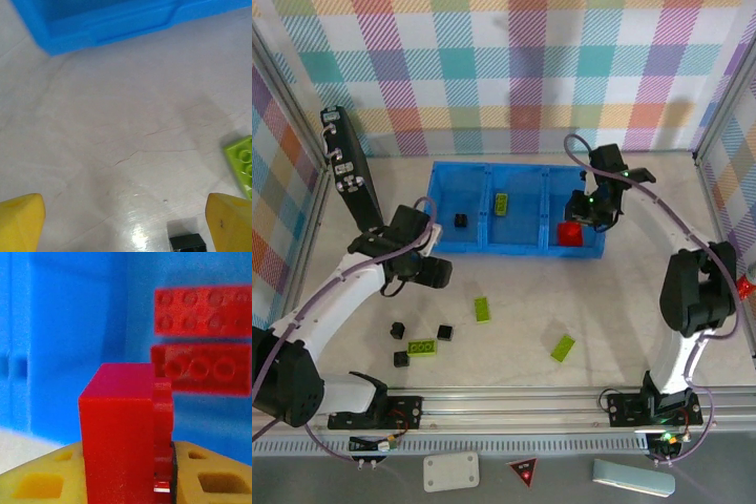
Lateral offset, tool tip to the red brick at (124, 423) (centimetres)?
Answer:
Left by 0.2 centimeters.
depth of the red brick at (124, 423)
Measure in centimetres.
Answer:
7.2 centimeters.
